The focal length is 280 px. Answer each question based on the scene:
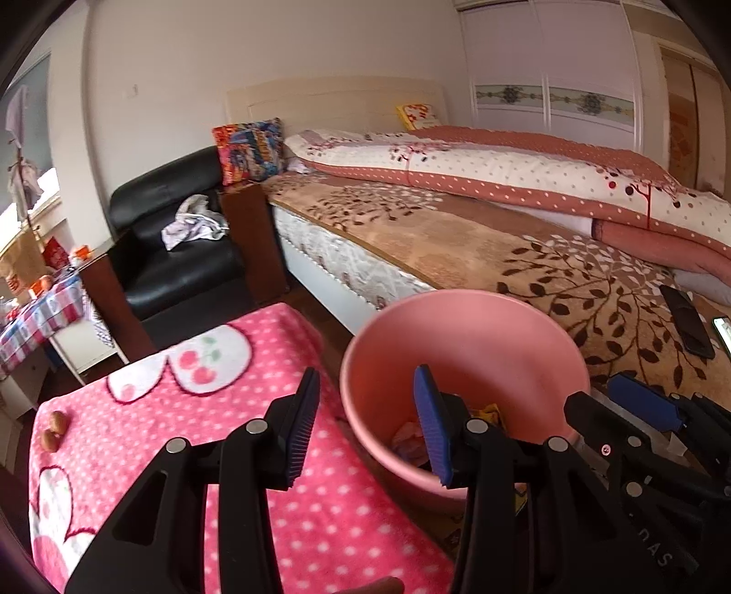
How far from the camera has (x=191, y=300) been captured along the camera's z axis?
3.336 feet

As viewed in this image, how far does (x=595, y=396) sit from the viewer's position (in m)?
0.242

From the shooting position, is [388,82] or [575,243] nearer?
[575,243]

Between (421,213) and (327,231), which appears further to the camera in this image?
(327,231)

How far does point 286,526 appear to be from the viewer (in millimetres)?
151

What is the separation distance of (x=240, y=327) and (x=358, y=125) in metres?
1.818

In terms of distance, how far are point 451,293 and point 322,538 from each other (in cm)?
27.0

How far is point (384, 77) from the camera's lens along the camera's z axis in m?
1.603

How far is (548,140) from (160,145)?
2206mm

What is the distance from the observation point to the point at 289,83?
1.314 metres

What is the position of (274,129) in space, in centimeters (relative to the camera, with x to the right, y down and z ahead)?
(-52.2, -97.9, 133.1)

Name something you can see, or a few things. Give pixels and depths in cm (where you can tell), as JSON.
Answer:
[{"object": "checked table", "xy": [41, 315]}, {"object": "black armchair", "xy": [178, 256], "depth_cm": 100.0}, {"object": "pink polka-dot blanket", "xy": [183, 421], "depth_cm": 23.2}, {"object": "pink plastic bin", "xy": [462, 338], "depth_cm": 32.4}]

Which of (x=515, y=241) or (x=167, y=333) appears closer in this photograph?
(x=515, y=241)

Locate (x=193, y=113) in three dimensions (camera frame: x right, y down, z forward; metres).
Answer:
(-1.025, -1.113, 1.147)

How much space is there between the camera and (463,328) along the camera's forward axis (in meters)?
0.318

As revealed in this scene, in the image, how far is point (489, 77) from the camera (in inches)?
74.93

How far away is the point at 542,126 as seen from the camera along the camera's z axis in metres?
1.772

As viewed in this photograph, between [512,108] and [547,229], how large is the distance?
245.7 centimetres
